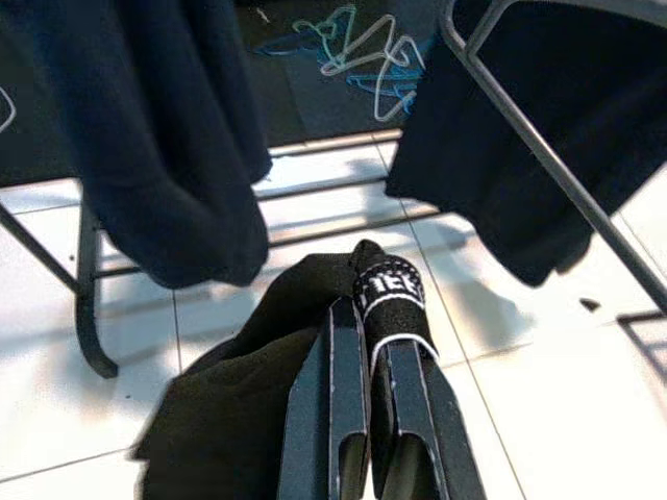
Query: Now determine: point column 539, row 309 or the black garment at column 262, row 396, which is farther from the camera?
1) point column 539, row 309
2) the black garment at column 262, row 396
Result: 1)
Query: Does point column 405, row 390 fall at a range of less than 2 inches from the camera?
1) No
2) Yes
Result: 1)
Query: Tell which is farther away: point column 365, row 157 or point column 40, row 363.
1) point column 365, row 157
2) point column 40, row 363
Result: 1)
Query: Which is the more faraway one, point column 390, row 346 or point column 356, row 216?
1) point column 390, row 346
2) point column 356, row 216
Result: 2)
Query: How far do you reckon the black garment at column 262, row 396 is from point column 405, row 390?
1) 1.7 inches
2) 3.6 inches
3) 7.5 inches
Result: 1)
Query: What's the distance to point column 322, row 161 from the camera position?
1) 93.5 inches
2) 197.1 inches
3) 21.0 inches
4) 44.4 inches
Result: 4)
